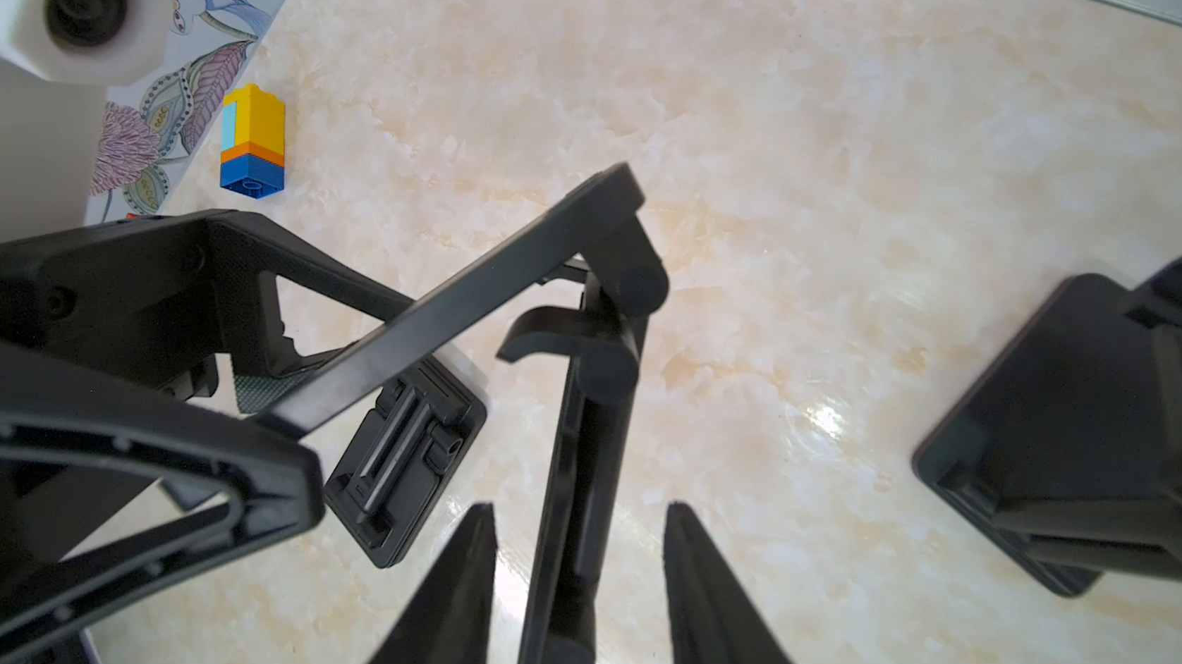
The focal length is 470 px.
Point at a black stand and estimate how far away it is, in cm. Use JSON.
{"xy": [1103, 451], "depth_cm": 19.8}
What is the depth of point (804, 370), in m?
0.245
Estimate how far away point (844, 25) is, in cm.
26.9
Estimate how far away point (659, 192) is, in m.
0.287
